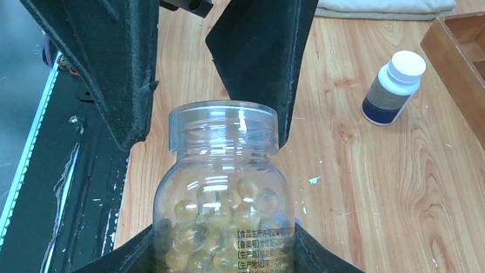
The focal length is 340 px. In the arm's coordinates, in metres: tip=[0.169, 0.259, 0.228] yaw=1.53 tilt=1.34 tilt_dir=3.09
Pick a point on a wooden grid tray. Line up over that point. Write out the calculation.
Wooden grid tray: pixel (475, 83)
Where the gripper would land: (227, 230)
Gap right in the picture ≈ 0.318 m
Gap up in the picture ≈ 0.265 m
Picture right, in the arm's axes = (cos(yaw), sin(yaw)) = (cos(1.53), sin(1.53)) = (0.041, 0.999)
Picture up, in the arm's axes = (-sin(yaw), cos(yaw)) = (-0.999, 0.041)
Move = gap right * picture right + gap up * picture up = 0.318 * (0.041, 0.999) + 0.265 * (-0.999, 0.041) = (-0.252, 0.329) m
Target = tip + move = (0.169, 0.259) + (-0.252, 0.329) = (-0.083, 0.588) m
Distance to move = sqrt((-0.252)^2 + 0.329^2) = 0.414 m
Lined up to begin with (within 0.02 m)? 0.414 >= 0.02, so no
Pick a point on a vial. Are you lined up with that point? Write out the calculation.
Vial: pixel (395, 84)
Where the gripper would land: (227, 230)
Gap right in the picture ≈ 0.195 m
Gap up in the picture ≈ 0.233 m
Picture right, in the arm's axes = (cos(yaw), sin(yaw)) = (cos(1.53), sin(1.53)) = (0.041, 0.999)
Picture up, in the arm's axes = (-sin(yaw), cos(yaw)) = (-0.999, 0.041)
Move = gap right * picture right + gap up * picture up = 0.195 * (0.041, 0.999) + 0.233 * (-0.999, 0.041) = (-0.225, 0.204) m
Target = tip + move = (0.169, 0.259) + (-0.225, 0.204) = (-0.056, 0.463) m
Distance to move = sqrt((-0.225)^2 + 0.204^2) = 0.304 m
Lined up (within 0.02 m)? 0.304 >= 0.02, so no
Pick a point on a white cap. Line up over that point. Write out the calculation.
White cap: pixel (407, 66)
Where the gripper would land: (227, 230)
Gap right in the picture ≈ 0.200 m
Gap up in the picture ≈ 0.242 m
Picture right, in the arm's axes = (cos(yaw), sin(yaw)) = (cos(1.53), sin(1.53)) = (0.041, 0.999)
Picture up, in the arm's axes = (-sin(yaw), cos(yaw)) = (-0.999, 0.041)
Move = gap right * picture right + gap up * picture up = 0.200 * (0.041, 0.999) + 0.242 * (-0.999, 0.041) = (-0.234, 0.210) m
Target = tip + move = (0.169, 0.259) + (-0.234, 0.210) = (-0.065, 0.469) m
Distance to move = sqrt((-0.234)^2 + 0.210^2) = 0.314 m
Lined up to begin with (within 0.02 m)? 0.314 >= 0.02, so no
